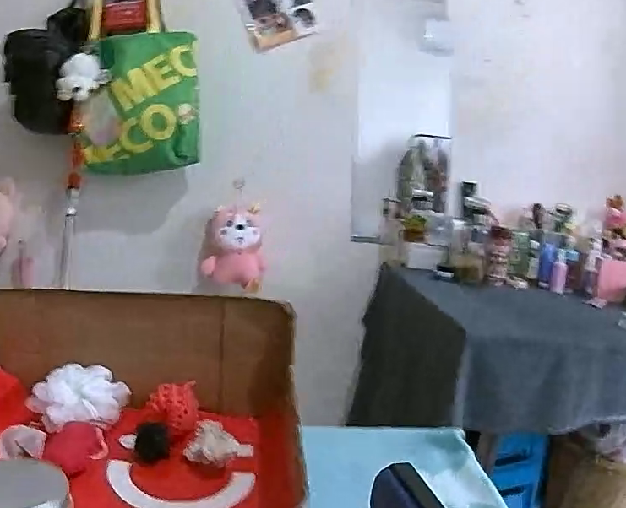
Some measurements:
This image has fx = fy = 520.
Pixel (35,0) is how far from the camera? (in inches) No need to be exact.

It's roughly 52 inches from the lens.

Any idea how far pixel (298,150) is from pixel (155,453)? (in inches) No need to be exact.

About 45 inches apart.

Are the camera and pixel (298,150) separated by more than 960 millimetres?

Yes.

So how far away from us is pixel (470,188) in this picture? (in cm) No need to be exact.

154 centimetres or so.

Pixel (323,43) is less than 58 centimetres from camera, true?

No.

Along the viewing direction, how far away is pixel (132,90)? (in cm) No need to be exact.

Maybe 121 centimetres.

